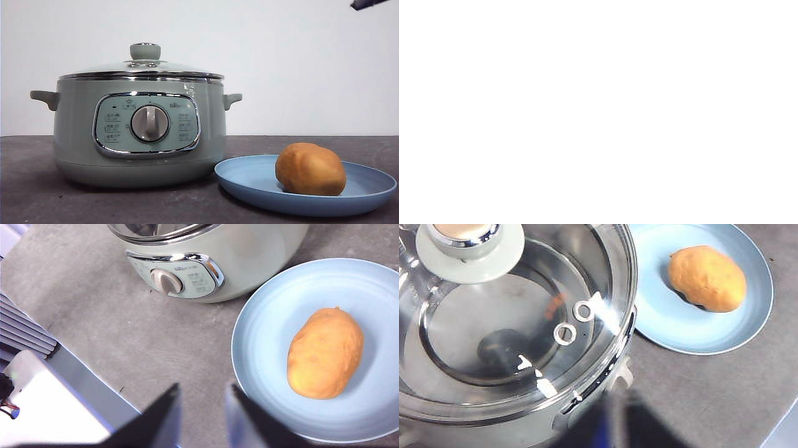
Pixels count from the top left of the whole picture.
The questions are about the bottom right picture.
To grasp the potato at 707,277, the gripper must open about 0.06m.
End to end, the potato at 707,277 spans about 0.09m.
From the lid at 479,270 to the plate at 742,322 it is 0.32m.
